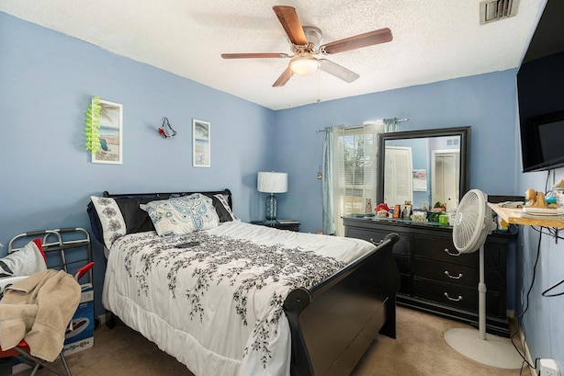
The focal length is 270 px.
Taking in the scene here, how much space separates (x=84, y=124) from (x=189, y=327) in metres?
2.04

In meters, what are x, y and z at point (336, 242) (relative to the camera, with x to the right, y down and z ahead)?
(0.46, 0.46, 2.24)

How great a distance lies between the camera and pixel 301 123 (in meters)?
4.26

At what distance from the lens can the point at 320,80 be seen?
126 inches

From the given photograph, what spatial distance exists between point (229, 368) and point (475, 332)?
2.26 metres

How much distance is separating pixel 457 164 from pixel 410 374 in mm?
2182

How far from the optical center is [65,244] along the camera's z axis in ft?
7.38

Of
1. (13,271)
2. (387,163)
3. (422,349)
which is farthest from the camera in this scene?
(387,163)

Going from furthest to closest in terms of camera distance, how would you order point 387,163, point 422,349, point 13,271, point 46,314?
point 387,163 > point 422,349 > point 13,271 > point 46,314

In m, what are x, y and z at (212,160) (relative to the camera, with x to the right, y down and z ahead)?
(-0.92, -0.37, 3.58)

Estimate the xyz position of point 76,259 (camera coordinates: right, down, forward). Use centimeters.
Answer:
(-182, 63, 238)

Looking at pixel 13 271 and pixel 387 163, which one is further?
pixel 387 163

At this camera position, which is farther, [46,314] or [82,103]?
[82,103]

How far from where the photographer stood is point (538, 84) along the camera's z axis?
1.28m

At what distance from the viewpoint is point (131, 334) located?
2351 mm

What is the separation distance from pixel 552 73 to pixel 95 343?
3389 millimetres

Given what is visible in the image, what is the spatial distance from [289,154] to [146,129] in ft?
7.20

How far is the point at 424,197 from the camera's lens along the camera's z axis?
3.12m

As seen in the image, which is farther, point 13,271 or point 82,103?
point 82,103

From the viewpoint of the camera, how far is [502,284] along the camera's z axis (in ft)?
7.74

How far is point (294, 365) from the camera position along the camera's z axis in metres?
1.20

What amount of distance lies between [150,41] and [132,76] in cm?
54

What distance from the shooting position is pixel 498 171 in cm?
280
